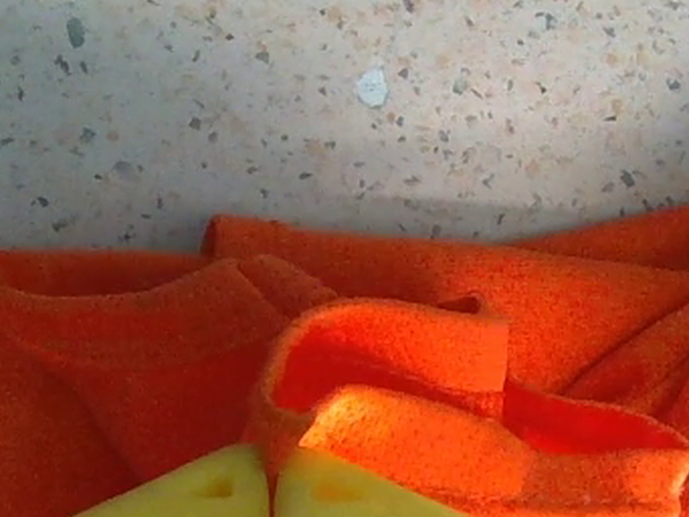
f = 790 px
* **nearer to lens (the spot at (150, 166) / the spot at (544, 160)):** the spot at (150, 166)
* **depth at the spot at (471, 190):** 18.5 centimeters
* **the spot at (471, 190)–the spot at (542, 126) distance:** 2.4 centimeters
